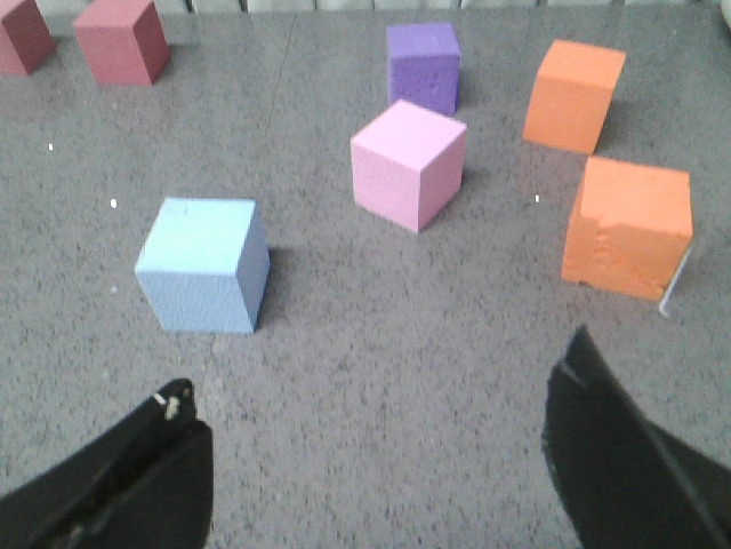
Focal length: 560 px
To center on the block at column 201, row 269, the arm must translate left.
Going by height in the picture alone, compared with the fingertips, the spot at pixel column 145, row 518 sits lower.
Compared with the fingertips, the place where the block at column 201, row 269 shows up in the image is higher.
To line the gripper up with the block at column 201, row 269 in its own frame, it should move 9.6 centimetres to the left and 4.7 centimetres down.
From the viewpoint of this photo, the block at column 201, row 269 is 32.3 centimetres away.
